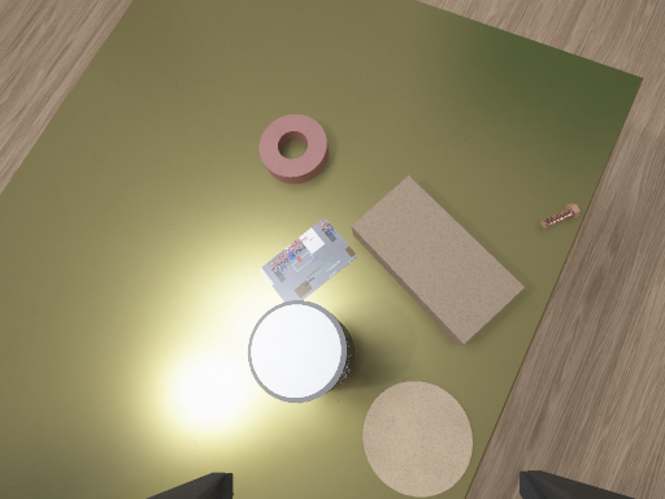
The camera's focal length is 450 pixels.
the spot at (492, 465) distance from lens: 112.1 cm
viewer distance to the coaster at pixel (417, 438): 40.1 cm
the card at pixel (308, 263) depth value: 45.4 cm
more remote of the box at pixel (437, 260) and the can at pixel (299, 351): The box
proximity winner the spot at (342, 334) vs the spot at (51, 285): The spot at (342, 334)
